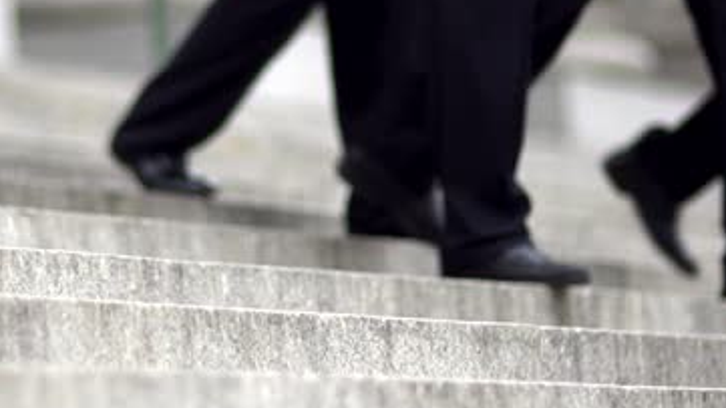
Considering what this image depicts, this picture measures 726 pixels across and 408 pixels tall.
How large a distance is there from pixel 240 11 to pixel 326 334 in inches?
153

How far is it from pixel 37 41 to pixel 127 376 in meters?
20.4

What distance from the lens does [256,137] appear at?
18606 millimetres

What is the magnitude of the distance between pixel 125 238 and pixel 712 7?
6.08 ft

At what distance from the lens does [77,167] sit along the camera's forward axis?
1312 centimetres

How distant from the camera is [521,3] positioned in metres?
10.2

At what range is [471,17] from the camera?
1017 centimetres

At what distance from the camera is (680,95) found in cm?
3033

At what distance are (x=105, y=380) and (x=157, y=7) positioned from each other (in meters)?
13.5

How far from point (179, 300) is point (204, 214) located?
299 cm

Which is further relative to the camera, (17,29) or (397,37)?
(17,29)

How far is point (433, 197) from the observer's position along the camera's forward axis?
37.4 ft

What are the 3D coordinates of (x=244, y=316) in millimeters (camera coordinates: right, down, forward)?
(-140, 133, 7540)

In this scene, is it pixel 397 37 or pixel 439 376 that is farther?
pixel 397 37

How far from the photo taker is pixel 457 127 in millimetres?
10176

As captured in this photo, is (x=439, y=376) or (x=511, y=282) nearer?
(x=439, y=376)

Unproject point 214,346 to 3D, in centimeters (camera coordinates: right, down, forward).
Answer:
(-17, 17, 744)

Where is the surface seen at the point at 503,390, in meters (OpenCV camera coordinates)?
(0.16, 0.21, 7.09)

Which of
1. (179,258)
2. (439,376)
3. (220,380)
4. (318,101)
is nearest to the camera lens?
(220,380)

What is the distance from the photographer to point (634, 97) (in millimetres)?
28697

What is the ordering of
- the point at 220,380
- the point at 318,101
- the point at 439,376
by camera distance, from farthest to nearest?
the point at 318,101 > the point at 439,376 > the point at 220,380

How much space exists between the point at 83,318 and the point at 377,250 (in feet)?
12.6

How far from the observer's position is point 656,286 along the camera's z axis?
12665 millimetres
